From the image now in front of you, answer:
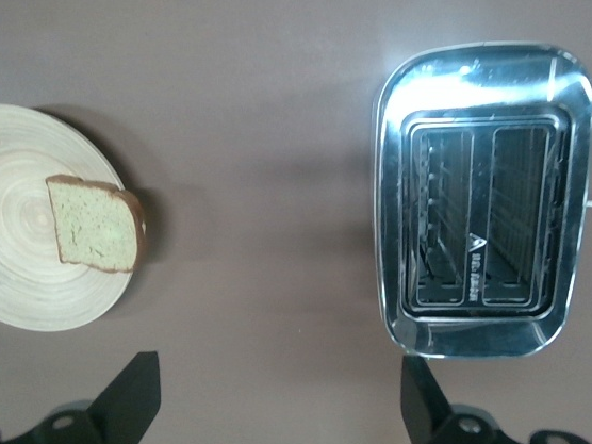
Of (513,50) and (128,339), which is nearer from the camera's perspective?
(513,50)

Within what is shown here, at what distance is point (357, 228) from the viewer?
0.513 meters

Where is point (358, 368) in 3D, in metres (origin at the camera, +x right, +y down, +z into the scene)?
(0.086, 0.203, 0.568)

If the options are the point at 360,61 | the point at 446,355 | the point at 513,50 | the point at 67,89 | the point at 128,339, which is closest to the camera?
the point at 513,50

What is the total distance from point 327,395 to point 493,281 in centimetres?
32.8

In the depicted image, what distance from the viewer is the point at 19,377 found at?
664 millimetres

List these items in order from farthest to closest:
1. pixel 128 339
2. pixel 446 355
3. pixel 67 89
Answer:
pixel 128 339, pixel 67 89, pixel 446 355

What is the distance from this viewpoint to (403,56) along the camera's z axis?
450 mm

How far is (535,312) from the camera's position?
0.325 metres

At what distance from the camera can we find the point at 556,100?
27.6cm

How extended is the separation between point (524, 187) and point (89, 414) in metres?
0.334

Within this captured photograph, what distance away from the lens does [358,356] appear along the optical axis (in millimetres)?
562

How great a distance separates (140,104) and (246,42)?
155 millimetres

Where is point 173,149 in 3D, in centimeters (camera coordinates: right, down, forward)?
(-15.4, -9.1, 52.2)

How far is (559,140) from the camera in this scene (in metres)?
0.286

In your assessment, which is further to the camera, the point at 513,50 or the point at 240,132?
the point at 240,132

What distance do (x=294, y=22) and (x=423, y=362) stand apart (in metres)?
0.422

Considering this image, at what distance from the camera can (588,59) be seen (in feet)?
1.387

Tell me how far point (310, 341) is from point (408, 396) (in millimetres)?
439

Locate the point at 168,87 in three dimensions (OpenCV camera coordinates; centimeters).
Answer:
(-15.4, -16.3, 50.0)

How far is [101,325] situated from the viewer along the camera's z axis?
0.614 metres

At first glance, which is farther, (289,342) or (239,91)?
(289,342)

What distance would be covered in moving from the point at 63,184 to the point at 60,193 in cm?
1.4
